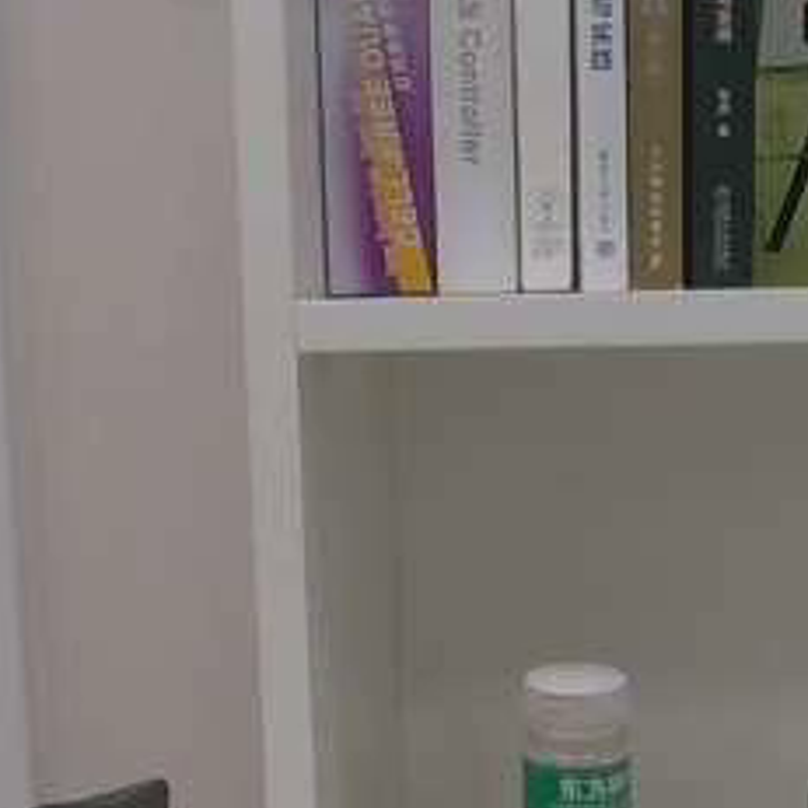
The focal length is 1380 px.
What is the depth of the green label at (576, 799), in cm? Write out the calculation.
Physical size ≈ 3.8 cm
Opposite edges: (526, 799), (631, 799)
Apparent size = 631 - 526 = 105 px
Distance = focal length × physical size / apparent size = 1380 × 3.8 / 105 = 49.9 cm
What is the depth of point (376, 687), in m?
0.65
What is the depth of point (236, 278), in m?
0.72
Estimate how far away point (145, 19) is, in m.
0.71
